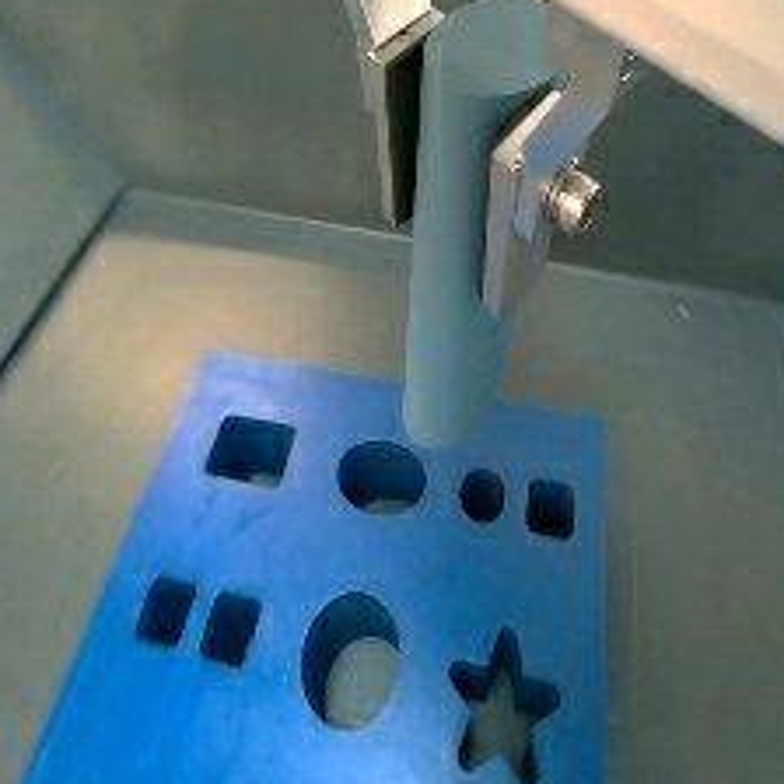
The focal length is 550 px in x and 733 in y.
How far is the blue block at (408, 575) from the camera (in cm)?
25.5
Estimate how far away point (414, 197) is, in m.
0.143
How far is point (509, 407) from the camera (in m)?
0.288
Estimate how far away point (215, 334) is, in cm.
38.9
